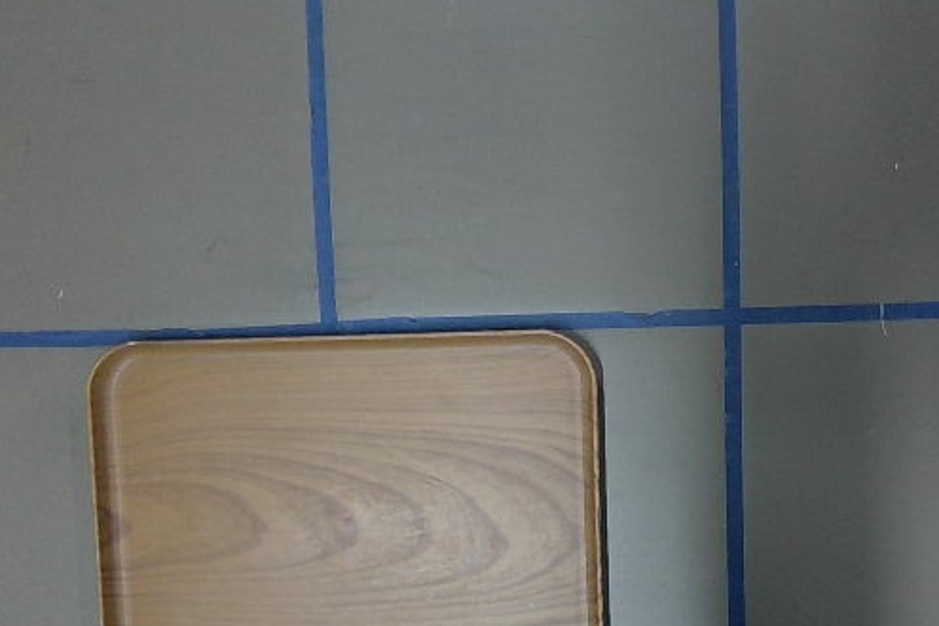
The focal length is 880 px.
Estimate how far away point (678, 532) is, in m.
0.530
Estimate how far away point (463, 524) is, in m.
0.535
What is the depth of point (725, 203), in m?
0.516
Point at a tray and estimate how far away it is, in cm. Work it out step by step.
Position in the image: (342, 518)
Edges: (98, 526), (604, 514)
Size in the image = √((604 - 98)² + (526 - 514)²) = 506 px
Actual size ≈ 31.5 cm
Distance = focal length × actual size / size in the image = 880 × 31.5 / 506 = 54.8 cm
